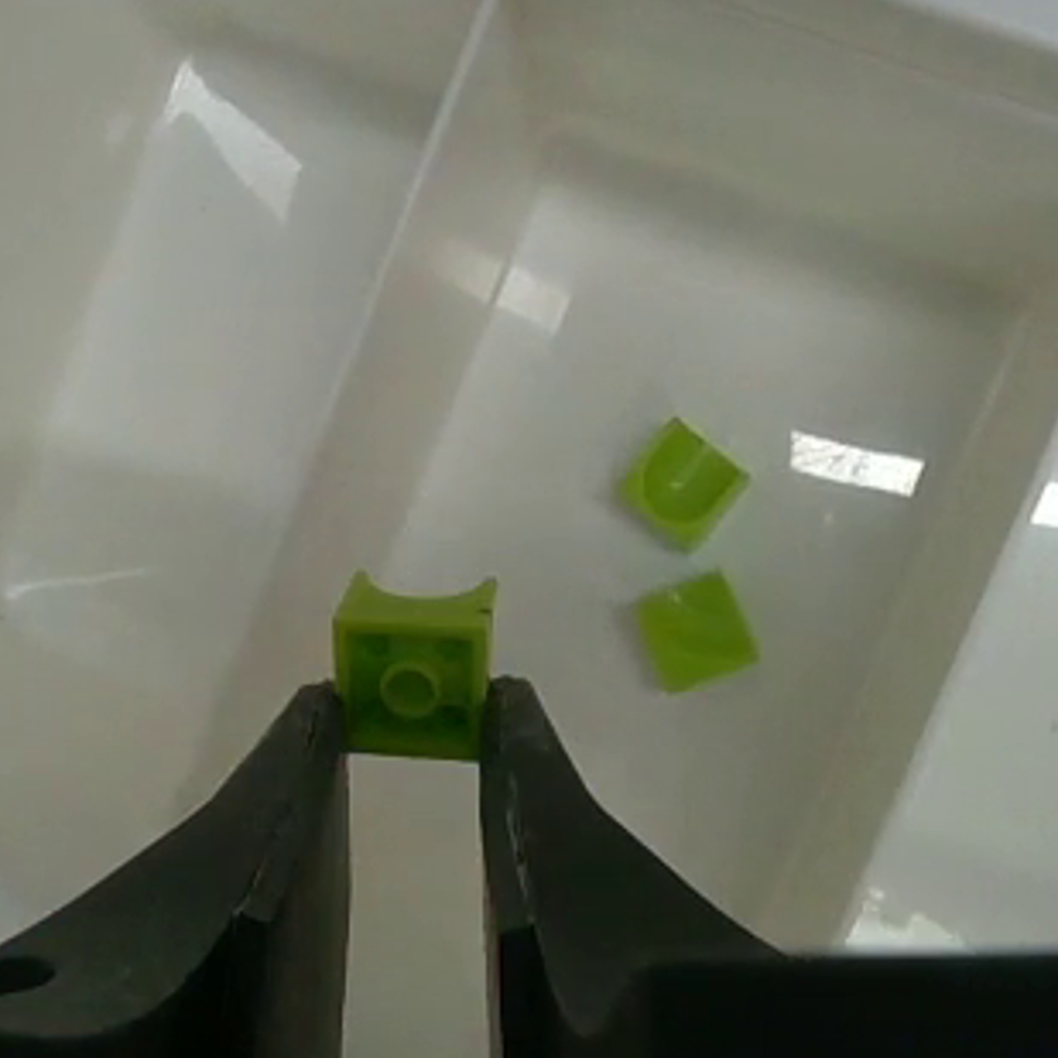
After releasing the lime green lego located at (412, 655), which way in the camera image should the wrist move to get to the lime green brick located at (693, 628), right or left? right
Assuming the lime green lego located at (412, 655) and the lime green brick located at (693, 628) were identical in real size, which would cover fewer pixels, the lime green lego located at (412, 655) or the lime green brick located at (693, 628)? the lime green brick
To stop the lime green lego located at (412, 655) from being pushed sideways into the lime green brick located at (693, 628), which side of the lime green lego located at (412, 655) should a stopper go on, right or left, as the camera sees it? right
